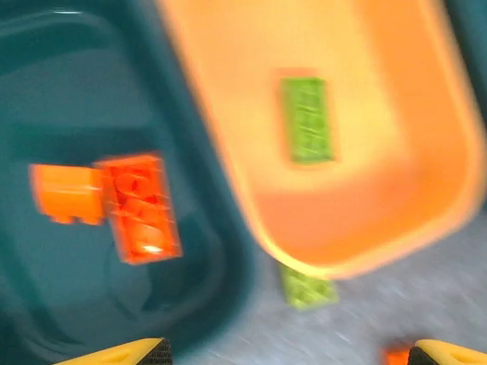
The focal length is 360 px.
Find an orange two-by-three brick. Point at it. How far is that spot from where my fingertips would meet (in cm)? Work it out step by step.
Where the fingertips would meet: pixel (289, 356), depth ≈ 9.4 cm
Orange two-by-three brick: pixel (135, 180), depth ≈ 21.5 cm
Forward = object depth - fingertip depth = 21.5 - 9.4 = 12.1 cm
Right of the fingertips ≈ -9.0 cm
Down from the fingertips ≈ -6.0 cm
Distance = √(forward² + right² + down²) = √(12.1² + (-9.0)² + (-6.0)²) = 16.2 cm
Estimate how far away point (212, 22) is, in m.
0.26
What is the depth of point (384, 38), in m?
0.27
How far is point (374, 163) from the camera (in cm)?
28.7
